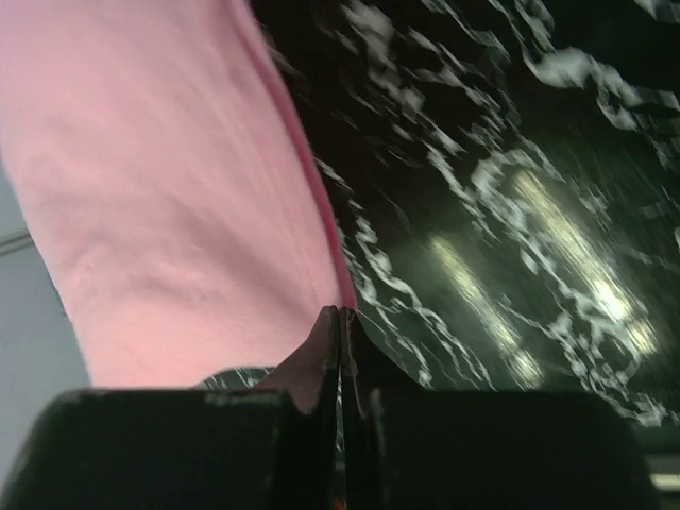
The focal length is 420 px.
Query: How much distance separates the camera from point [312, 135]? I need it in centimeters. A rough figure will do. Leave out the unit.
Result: 38
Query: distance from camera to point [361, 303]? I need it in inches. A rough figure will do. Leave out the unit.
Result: 17
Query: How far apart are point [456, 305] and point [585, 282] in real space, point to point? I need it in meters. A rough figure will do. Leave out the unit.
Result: 0.11
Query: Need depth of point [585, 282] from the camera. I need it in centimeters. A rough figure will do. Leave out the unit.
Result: 27
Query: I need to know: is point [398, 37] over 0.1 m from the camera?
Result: Yep.
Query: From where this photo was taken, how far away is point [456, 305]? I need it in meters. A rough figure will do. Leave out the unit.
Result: 0.36
